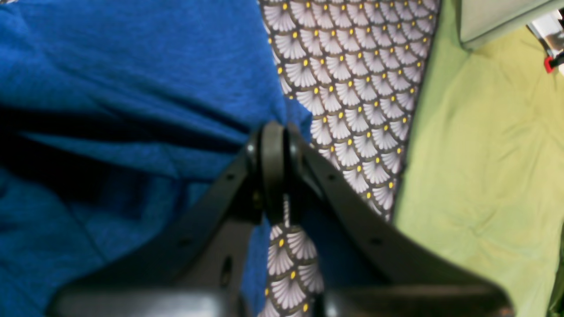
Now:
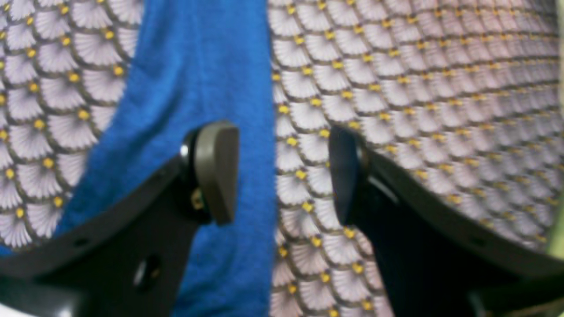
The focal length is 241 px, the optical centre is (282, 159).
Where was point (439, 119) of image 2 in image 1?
out of view
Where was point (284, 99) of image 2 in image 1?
out of view
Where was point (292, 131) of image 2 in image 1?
out of view
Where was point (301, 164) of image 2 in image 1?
out of view
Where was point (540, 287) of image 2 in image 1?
on the gripper
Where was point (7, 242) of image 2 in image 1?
out of view
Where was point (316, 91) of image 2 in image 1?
out of view
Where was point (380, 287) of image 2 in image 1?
[319, 54]
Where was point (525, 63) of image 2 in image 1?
out of view
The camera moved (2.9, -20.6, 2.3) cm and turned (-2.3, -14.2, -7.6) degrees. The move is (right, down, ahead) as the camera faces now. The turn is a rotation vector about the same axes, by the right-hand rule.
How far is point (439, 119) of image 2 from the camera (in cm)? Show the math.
Same point in image 1: out of view, so can't triangulate
Estimated depth ≈ 22.0 cm
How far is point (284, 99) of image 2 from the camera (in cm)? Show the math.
Same point in image 1: out of view, so can't triangulate
Estimated depth ≈ 19.4 cm
